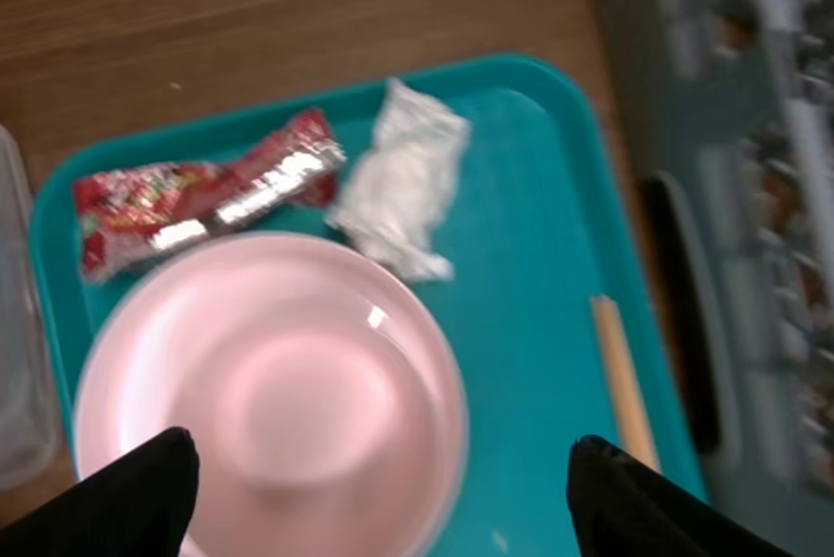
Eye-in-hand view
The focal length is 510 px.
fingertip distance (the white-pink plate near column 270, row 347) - 0.17 meters.
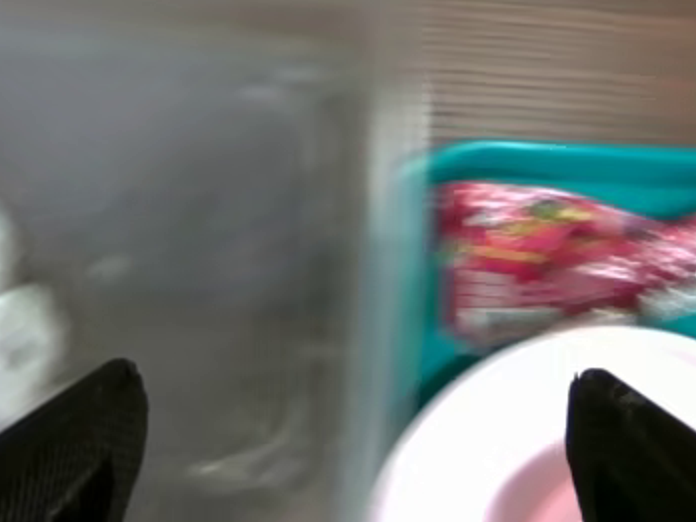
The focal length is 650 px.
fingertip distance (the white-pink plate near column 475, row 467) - 0.17 meters.
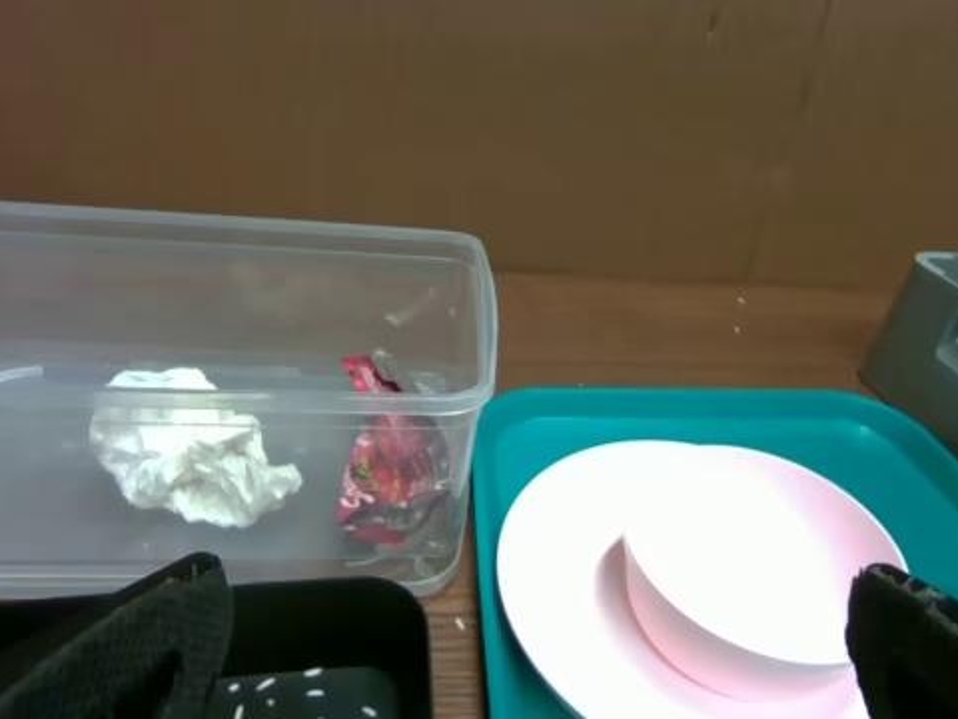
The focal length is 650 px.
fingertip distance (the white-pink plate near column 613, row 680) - 0.18 meters.
